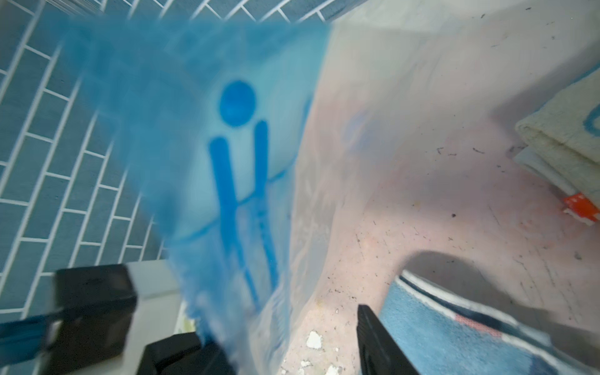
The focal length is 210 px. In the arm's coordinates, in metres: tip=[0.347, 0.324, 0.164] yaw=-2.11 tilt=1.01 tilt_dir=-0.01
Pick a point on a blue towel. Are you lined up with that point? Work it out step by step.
Blue towel: at (453, 335)
Going straight down, the gripper lands at: (391, 297)
Gap right in the image ≈ 0.041 m
Gap up in the image ≈ -0.021 m
Image right, in the arm's axes = (cos(yaw), sin(yaw)) = (cos(-2.11), sin(-2.11)) = (-0.513, -0.858)
Image up, in the arm's axes = (-sin(yaw), cos(yaw)) = (0.858, -0.513)
Move = gap right × image right + gap up × image up = 0.041 × (-0.513, -0.858) + (-0.021) × (0.858, -0.513) = (-0.039, -0.024) m
New position = tip + move = (0.347, 0.324) + (-0.039, -0.024) = (0.308, 0.300) m
Length of the move = √((-0.039)² + (-0.024)²) = 0.046 m
Lined up (within 0.02 m)? 0.046 ≥ 0.02, so no
